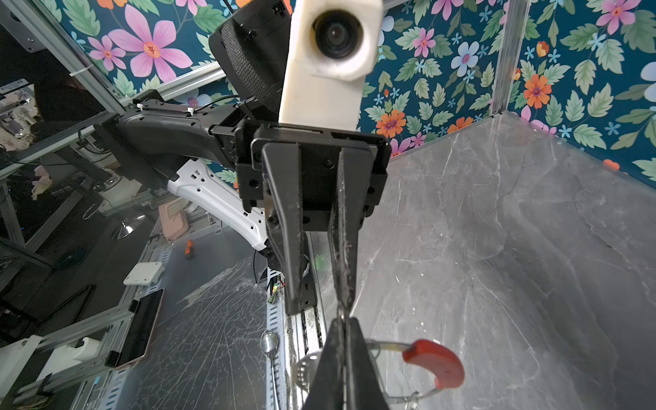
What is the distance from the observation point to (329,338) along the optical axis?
0.079 meters

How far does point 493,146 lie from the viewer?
0.668 meters

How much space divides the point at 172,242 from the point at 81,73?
1.566 feet

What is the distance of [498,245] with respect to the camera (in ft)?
1.578

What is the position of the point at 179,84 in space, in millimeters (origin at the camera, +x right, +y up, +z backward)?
(-383, 246, -534)

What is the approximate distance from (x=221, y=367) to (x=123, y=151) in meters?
0.414

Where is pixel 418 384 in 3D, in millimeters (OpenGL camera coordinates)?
(119, -283, -372)

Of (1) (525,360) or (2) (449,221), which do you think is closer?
(1) (525,360)

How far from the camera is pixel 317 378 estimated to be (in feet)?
0.209

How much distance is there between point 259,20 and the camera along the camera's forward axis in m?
0.169

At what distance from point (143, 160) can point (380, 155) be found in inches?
14.81

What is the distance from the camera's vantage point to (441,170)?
26.15 inches

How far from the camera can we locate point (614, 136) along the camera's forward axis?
0.521 meters

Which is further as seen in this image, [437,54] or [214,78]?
[437,54]

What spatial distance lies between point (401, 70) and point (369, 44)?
0.646m

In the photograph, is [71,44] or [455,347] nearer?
[455,347]

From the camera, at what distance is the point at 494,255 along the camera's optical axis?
0.471 m

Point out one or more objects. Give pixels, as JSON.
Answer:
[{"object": "red sleeve", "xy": [437, 362]}]
